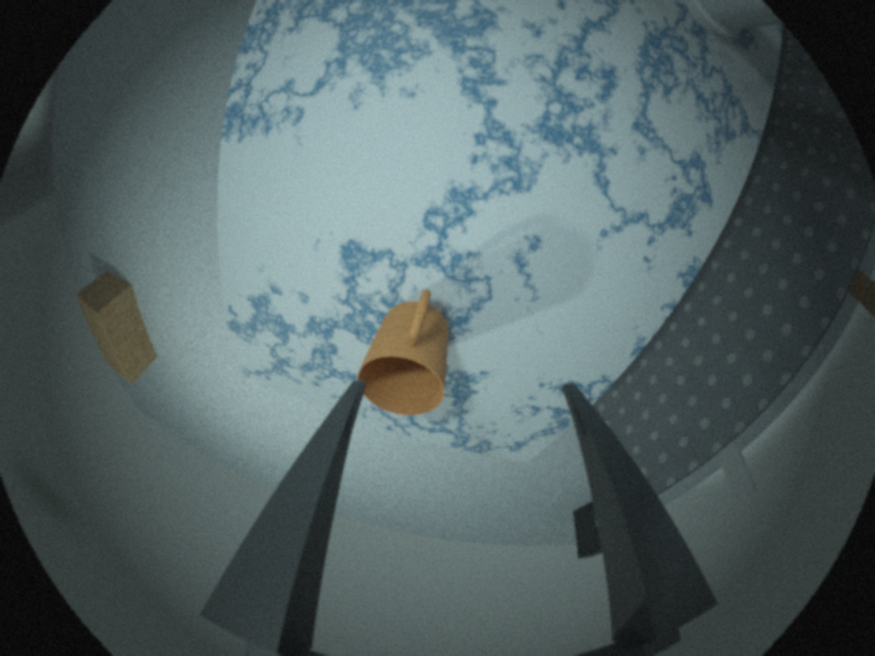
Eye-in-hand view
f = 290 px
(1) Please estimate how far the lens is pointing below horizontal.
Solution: 54 degrees
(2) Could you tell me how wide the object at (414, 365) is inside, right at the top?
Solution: 4 inches
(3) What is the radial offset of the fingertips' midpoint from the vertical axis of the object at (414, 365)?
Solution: 5 inches
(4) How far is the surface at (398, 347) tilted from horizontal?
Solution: 90 degrees
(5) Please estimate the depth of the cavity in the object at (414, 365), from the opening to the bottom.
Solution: 4 inches
